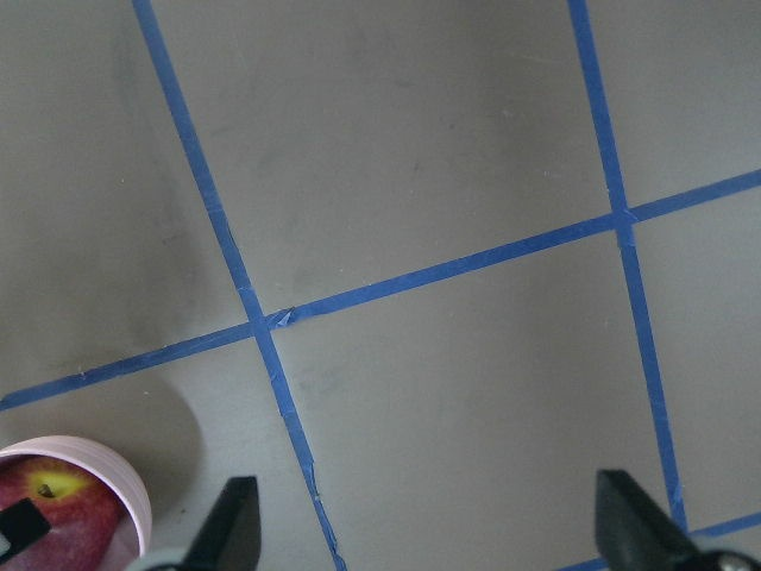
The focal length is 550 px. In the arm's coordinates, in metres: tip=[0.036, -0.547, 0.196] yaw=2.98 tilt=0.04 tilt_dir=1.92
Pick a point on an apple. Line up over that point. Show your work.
Apple: at (83, 510)
Going straight down, the gripper lands at: (397, 336)
Error right in the picture ≈ -0.185 m
Error up in the picture ≈ -0.088 m
Picture right, in the arm's axes = (cos(yaw), sin(yaw)) = (cos(2.98), sin(2.98)) = (-0.987, 0.161)
Picture up, in the arm's axes = (-sin(yaw), cos(yaw)) = (-0.161, -0.987)
Move = error right · picture right + error up · picture up = -0.185 · (-0.987, 0.161) + (-0.088) · (-0.161, -0.987) = (0.197, 0.057) m
New position = tip + move = (0.036, -0.547) + (0.197, 0.057) = (0.233, -0.490) m
Distance to move = √(0.197² + 0.057²) = 0.205 m
Lined up before moving (within 0.02 m)? 0.205 ≥ 0.02, so no
